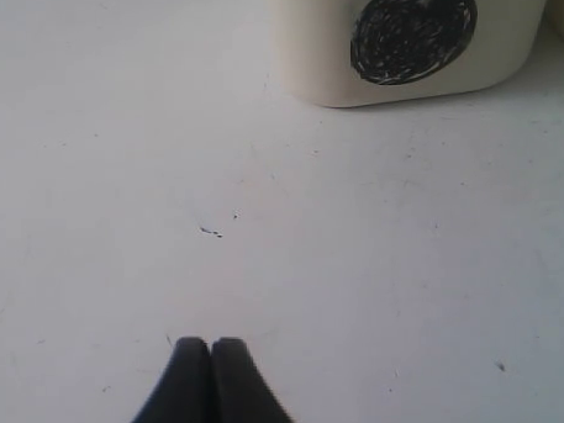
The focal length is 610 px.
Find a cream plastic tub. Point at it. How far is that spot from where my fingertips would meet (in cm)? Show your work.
Where the fingertips would meet: at (209, 382), depth ≈ 12.0 cm
Cream plastic tub: at (432, 26), depth ≈ 32.7 cm
Forward = object depth − fingertip depth = 32.7 − 12.0 = 20.7 cm
Right of the fingertips ≈ 12.2 cm
Down from the fingertips ≈ -13.5 cm
Straight-line distance = √(forward² + right² + down²) = √(20.7² + 12.2² + (-13.5)²) = 27.6 cm
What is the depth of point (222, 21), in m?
0.485
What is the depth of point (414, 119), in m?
0.362
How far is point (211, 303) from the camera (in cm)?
28.5
